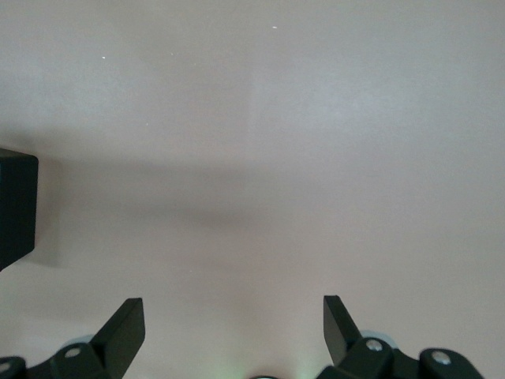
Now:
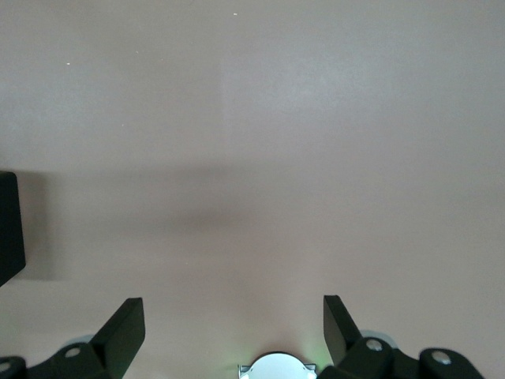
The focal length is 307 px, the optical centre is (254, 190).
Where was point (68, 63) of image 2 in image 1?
[103, 57]
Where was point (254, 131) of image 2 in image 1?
[278, 147]
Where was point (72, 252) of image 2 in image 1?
[80, 242]
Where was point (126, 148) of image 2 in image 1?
[148, 147]
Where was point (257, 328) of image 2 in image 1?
[253, 349]
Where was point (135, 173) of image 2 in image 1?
[152, 173]
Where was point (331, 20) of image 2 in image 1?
[372, 44]
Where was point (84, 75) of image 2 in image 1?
[117, 70]
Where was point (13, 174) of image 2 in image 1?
[36, 158]
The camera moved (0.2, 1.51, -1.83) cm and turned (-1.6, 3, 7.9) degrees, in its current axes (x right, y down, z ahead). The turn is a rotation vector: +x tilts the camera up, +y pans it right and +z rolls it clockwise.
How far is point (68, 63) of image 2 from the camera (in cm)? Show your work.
Same point in image 1: (103, 57)
Lens distortion: small
Corrected for the turn = (103, 57) rotated by (1.6, -3, -7.9) degrees = (62, 67)
Shift in x = 62 - 68 = -6 px, too small to triangulate
Estimated depth ≈ 58.9 cm
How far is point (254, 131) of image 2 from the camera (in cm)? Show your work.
Same point in image 1: (278, 147)
Lens distortion: small
Corrected for the turn = (278, 147) rotated by (1.6, -3, -7.9) degrees = (255, 137)
Shift in y = 137 - 131 = 6 px, too small to triangulate
Estimated depth ≈ 61.3 cm
